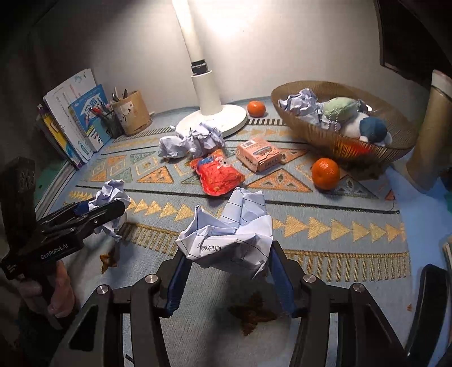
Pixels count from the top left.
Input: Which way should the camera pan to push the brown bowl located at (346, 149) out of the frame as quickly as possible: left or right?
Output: Left
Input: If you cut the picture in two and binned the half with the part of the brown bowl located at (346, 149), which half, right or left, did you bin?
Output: Right
